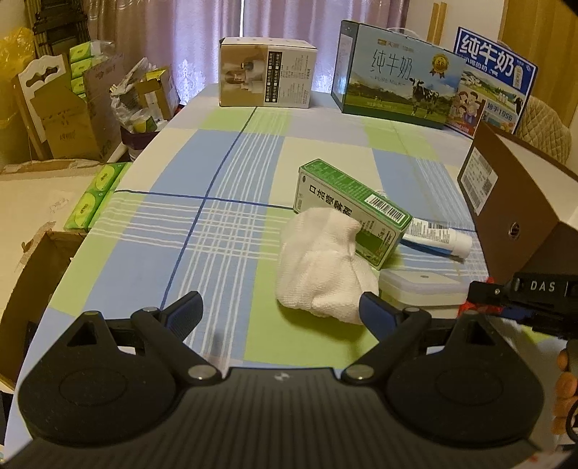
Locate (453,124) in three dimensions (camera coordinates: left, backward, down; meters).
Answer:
(-0.450, -0.566, -0.279)

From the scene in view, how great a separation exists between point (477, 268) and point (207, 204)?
1.065 feet

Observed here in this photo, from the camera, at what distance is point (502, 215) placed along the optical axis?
24.1 cm

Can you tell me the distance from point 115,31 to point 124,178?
1.547 m

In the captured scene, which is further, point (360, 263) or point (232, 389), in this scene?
point (360, 263)

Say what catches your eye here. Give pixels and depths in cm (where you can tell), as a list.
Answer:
- green carton (346,209)
- white cloth (321,263): 18.1 cm

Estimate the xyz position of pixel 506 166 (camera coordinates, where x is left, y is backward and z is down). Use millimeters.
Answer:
(-277, -240, -79)

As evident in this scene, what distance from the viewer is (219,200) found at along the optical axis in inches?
11.78

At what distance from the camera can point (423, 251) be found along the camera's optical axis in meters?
0.270

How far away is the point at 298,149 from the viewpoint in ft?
1.292

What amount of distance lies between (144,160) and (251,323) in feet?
0.940

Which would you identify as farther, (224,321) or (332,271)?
(224,321)

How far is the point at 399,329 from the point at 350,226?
0.111m

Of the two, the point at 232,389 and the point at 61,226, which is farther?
the point at 61,226

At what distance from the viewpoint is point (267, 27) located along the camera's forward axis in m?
1.131

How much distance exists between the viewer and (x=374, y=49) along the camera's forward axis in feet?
1.373

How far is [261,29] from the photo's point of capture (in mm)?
1133

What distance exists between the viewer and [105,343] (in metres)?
0.063
